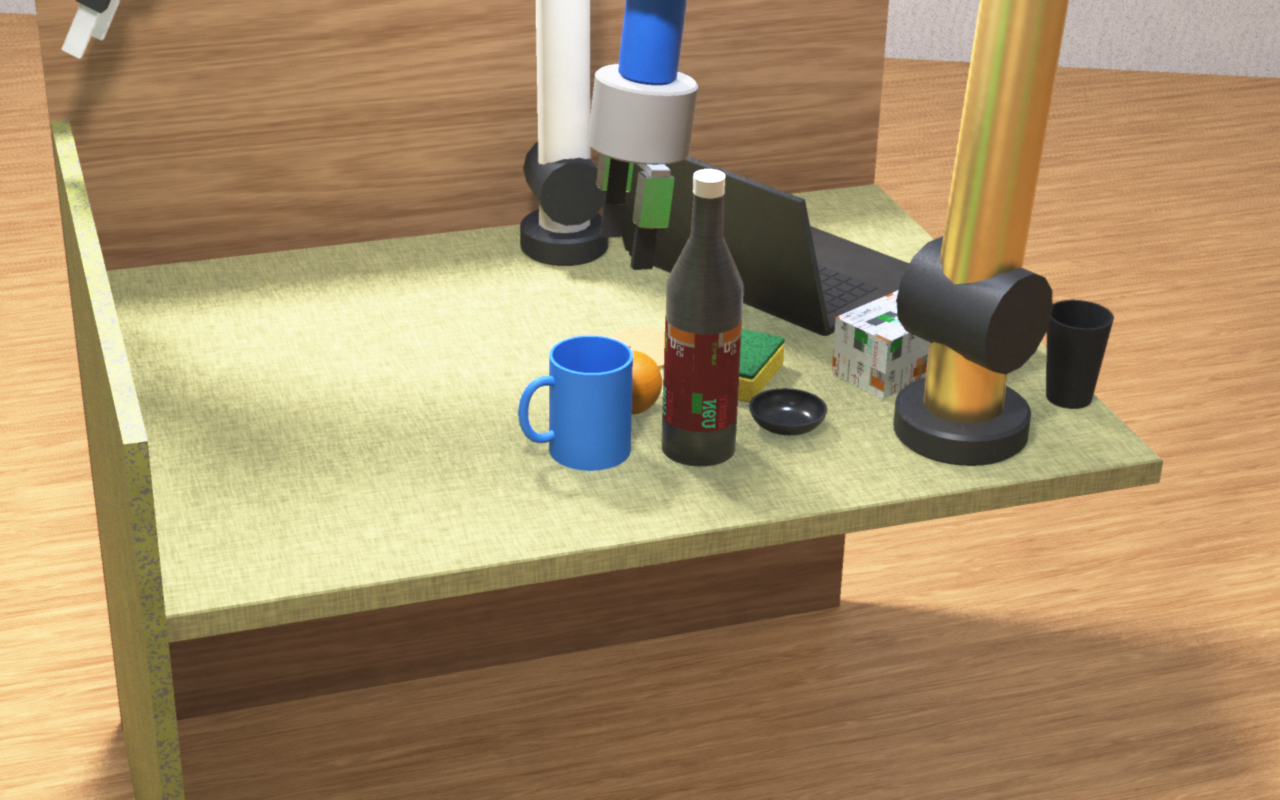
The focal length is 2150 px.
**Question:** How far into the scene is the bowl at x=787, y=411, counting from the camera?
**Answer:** 226 centimetres

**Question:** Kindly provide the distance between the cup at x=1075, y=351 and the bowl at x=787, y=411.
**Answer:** 31 centimetres

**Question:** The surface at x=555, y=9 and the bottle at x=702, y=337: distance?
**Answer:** 53 centimetres

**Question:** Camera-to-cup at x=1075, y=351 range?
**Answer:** 225 centimetres

